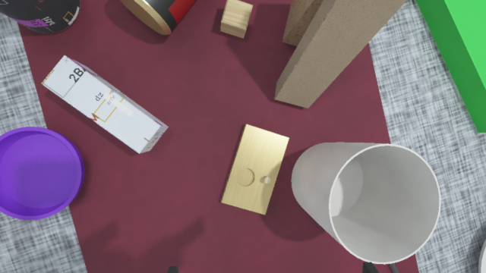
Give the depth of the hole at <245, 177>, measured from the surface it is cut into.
~5 millimeters.
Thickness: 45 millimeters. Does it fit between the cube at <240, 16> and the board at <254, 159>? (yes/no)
Yes.
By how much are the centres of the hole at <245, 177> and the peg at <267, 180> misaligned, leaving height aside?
~23 millimeters.
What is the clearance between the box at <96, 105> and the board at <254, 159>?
~80 millimeters.
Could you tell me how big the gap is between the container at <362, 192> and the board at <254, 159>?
~18 millimeters.
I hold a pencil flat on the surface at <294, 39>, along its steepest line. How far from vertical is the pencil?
~0°.
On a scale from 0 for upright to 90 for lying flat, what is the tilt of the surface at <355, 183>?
~90°.
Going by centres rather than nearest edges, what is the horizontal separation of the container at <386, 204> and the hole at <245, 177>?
~101 millimeters.
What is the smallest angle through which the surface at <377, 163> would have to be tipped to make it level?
~88°.
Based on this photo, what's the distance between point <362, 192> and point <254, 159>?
~139 millimeters.
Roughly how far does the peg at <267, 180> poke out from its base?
~9 millimeters.
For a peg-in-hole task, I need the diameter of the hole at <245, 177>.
~21 millimeters.
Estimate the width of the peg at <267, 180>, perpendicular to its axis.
~7 millimeters.
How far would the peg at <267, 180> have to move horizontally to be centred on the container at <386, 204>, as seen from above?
~78 millimeters.
